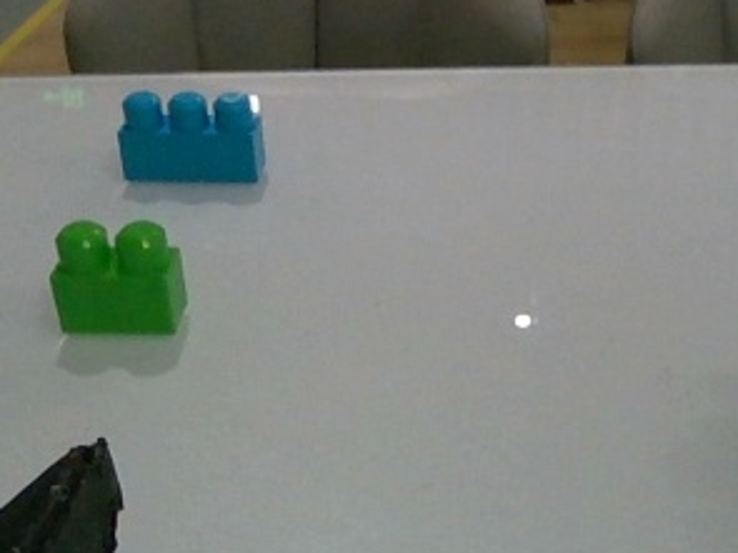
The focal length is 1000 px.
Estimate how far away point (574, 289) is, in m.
0.587
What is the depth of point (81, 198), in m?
0.693
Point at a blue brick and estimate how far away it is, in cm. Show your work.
Pixel: (181, 141)
Opposite edges: (118, 136), (261, 136)
Size in the image = 261 - 118 = 143 px
Physical size: about 9.9 cm
Distance from the camera = focal length * physical size / size in the image = 1000 * 9.9 / 143 = 69.2 cm
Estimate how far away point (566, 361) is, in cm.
52.7
